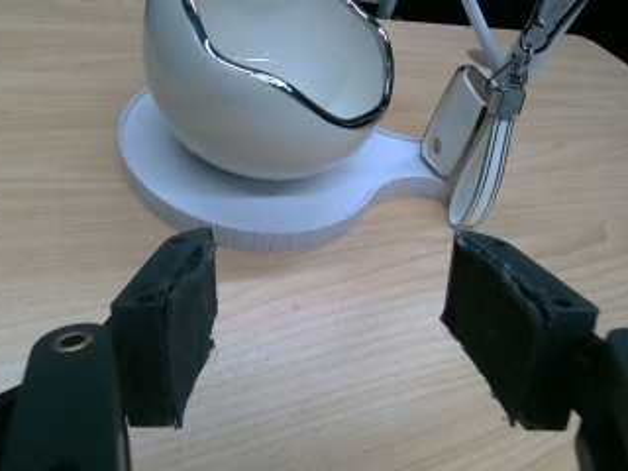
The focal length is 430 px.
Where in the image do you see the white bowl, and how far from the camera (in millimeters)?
[269, 83], 178 millimeters

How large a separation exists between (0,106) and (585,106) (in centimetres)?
53.9

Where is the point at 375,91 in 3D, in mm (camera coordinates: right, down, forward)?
(36, -84, 249)

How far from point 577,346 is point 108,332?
0.250 feet

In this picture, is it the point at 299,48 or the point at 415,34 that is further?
the point at 415,34

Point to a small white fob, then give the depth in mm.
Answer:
(450, 122), 279 mm

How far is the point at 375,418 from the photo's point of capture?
18.8 cm

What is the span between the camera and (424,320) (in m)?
0.23

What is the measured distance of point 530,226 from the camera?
0.31 m

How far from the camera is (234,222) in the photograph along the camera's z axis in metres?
0.22

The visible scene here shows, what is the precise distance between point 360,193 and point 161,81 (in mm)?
131

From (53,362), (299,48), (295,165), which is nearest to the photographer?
(53,362)

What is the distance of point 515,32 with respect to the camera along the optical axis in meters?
0.58

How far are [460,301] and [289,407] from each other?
111 mm

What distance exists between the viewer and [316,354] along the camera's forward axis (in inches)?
7.91

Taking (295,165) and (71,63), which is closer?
(295,165)

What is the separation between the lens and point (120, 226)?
221mm

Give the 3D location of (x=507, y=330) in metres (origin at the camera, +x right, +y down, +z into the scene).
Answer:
(0.036, 0.018, 0.081)

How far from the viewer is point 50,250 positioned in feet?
0.66
